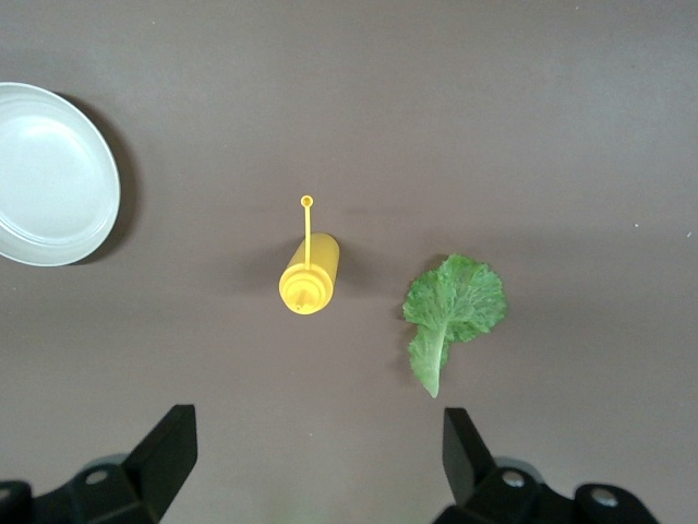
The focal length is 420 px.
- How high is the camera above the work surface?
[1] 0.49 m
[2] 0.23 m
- [1] 0.49 m
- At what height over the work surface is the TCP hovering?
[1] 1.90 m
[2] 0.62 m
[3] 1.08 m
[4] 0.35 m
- [4] 0.35 m
